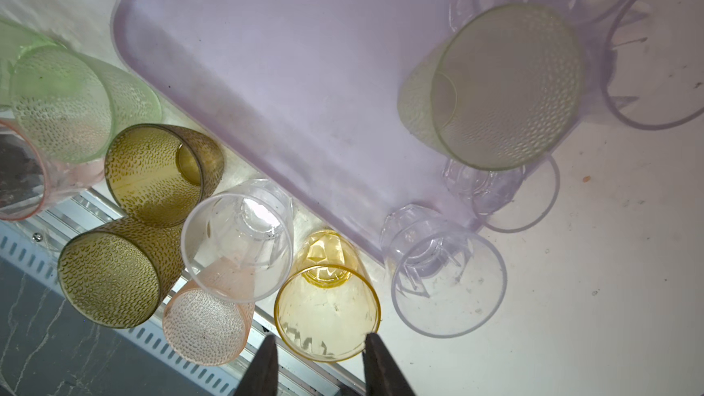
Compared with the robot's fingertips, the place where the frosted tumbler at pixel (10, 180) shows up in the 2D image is higher.
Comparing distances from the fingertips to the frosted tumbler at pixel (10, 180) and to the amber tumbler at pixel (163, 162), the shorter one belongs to the amber tumbler.
